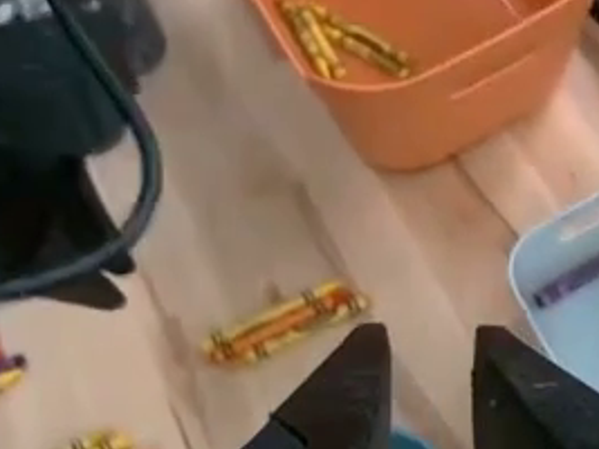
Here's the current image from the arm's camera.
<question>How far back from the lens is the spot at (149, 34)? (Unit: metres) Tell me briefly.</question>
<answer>0.551 m or so.</answer>
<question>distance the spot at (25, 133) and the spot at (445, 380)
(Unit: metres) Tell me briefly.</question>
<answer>About 0.254 m apart.</answer>
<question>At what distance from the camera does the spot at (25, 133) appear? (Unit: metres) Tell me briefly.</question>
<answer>The depth is 0.271 m.</answer>
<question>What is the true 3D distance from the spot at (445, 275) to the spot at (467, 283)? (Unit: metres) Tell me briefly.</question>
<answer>approx 0.015 m</answer>
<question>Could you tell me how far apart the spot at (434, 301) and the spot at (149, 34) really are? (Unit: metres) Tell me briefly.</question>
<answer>Around 0.292 m, point to point.</answer>
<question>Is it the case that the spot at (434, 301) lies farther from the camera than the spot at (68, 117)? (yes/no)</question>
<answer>yes</answer>
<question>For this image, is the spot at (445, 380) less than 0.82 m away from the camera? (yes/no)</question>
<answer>yes</answer>
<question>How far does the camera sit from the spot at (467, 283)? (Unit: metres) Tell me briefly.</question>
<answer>0.425 m, roughly.</answer>
